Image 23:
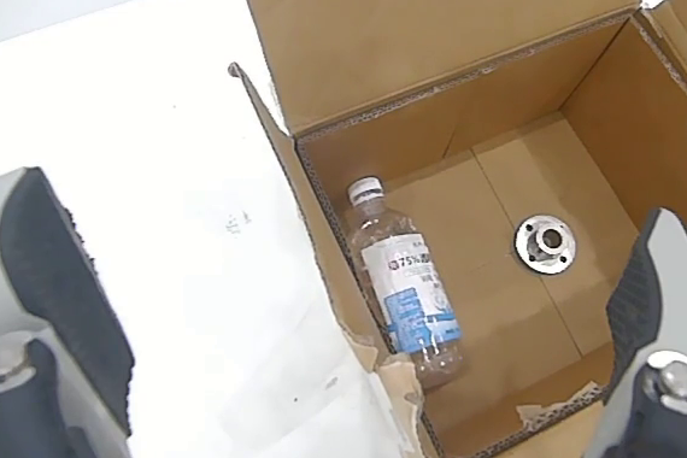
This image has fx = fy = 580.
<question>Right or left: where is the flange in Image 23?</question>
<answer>Right.</answer>
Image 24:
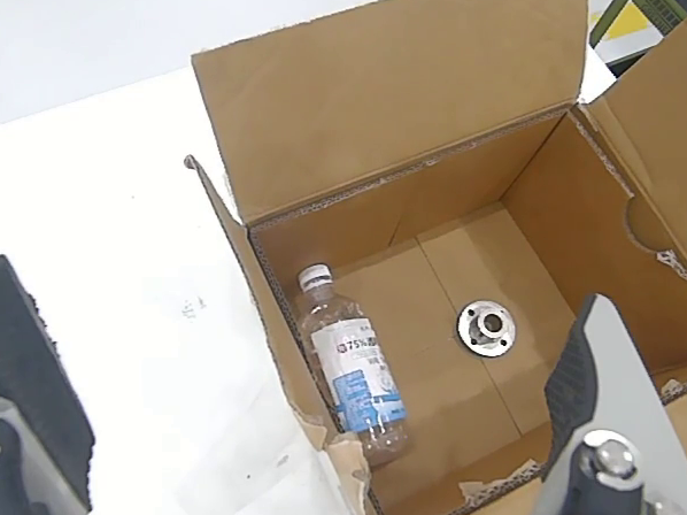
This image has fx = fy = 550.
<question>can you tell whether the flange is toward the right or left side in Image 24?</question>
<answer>Right.</answer>
